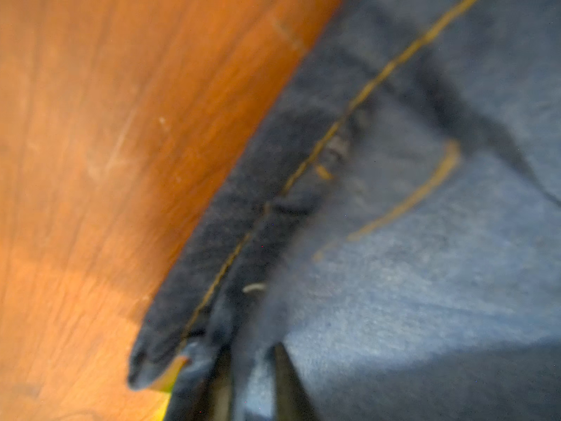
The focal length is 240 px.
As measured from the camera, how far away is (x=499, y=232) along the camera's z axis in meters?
0.080

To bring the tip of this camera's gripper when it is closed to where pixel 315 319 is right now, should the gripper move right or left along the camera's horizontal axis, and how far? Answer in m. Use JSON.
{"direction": "right", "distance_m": 0.025}

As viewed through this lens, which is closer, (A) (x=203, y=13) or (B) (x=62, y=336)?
(A) (x=203, y=13)

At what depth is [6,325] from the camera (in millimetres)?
69

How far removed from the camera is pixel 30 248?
5.5cm

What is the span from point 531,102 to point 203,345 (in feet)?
0.370

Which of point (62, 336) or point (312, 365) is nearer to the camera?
point (62, 336)

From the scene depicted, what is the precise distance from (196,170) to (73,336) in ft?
0.267

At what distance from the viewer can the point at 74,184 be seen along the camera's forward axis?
0.158 ft

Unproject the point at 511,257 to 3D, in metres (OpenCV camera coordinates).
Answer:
(0.075, 0.014, 0.087)

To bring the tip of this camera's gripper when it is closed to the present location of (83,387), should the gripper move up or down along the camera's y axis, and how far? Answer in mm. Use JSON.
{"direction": "down", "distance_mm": 25}

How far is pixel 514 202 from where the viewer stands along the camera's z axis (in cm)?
7.5

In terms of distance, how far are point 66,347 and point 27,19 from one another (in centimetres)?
10.0

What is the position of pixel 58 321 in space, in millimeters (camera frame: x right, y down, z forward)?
(-77, 36, 72)

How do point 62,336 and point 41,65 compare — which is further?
point 62,336

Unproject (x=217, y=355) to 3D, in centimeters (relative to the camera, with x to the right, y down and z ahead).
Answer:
(-2.2, 4.8, 8.0)

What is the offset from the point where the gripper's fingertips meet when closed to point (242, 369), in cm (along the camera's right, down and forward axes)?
(-0.3, 0.5, -0.2)

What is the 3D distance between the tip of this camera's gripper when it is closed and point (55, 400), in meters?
0.108

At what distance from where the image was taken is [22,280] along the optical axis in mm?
60

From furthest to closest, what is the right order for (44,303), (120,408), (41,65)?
(120,408), (44,303), (41,65)

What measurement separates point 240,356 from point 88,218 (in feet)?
0.226

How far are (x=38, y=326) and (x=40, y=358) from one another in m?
0.024

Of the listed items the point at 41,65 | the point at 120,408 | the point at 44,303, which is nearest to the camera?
the point at 41,65

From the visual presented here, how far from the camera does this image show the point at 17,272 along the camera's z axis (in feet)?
0.191

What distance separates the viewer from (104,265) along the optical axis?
0.062 metres

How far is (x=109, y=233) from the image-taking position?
0.057 meters

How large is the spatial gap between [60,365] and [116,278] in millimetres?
62
